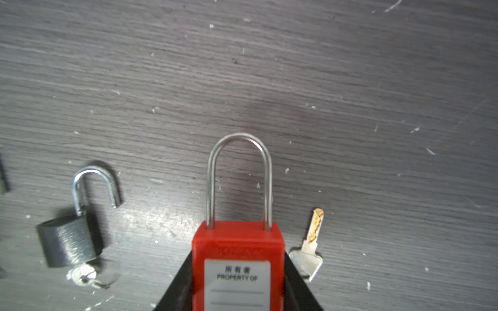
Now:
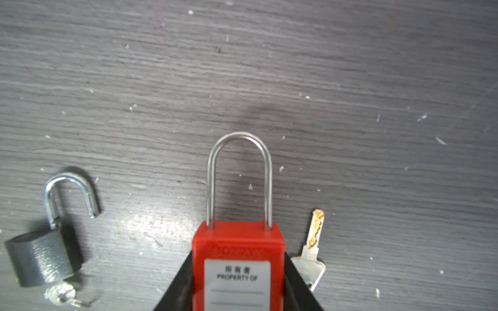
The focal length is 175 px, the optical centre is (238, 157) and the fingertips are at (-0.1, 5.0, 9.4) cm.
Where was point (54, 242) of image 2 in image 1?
[80, 228]
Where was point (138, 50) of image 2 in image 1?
[162, 58]
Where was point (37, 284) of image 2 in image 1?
[63, 265]
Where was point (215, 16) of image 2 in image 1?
[234, 30]
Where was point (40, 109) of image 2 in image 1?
[71, 107]
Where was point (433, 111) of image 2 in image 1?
[425, 125]
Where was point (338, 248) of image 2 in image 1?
[335, 244]
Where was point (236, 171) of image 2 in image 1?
[246, 171]
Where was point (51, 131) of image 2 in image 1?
[80, 128]
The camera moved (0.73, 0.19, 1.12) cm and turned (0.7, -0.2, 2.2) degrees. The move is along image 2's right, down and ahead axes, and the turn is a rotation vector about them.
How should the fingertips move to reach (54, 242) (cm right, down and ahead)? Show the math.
In image 1: (80, 228)
Lens distortion: small
Corrected for the turn = (80, 228) rotated by (-0.7, 0.2, -2.2) degrees = (83, 236)
Shift in x = 83 - 54 = 29 px
Pixels from centre = 83 - 238 = -155 px
Depth = (focal length * move right - pixels from centre * move ahead) / shift = (175 * 0.73 - (-155) * 1.12) / 29 = (127.75 - (-173.6)) / 29 = 301.35 / 29 = 10.4 cm
Right of the camera: about -11.0 cm
Down from the camera: about 4.7 cm
Offset = (right, down, depth) - fingertips = (-11.0, 4.7, 10.4) - (-0.1, 5.0, 9.4) = (-10.9, -0.3, 1.0) cm
If I closed now, would that point be between the fingertips? no
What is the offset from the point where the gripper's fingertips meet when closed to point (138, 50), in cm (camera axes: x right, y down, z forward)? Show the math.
In image 1: (162, 58)
Lens distortion: small
Corrected for the turn = (162, 58) rotated by (-0.7, 0.2, -2.2) degrees = (160, 64)
Shift in x = 160 - 138 = 22 px
Pixels from centre = 160 - 238 = -78 px
Depth = (focal length * move right - pixels from centre * move ahead) / shift = (175 * 0.73 - (-78) * 1.12) / 22 = (127.75 - (-87.36)) / 22 = 215.11 / 22 = 9.8 cm
Right of the camera: about -5.6 cm
Down from the camera: about -5.6 cm
Offset = (right, down, depth) - fingertips = (-5.6, -5.6, 9.8) - (-0.1, 5.0, 9.4) = (-5.5, -10.6, 0.4) cm
If I closed now, would that point be between the fingertips? no
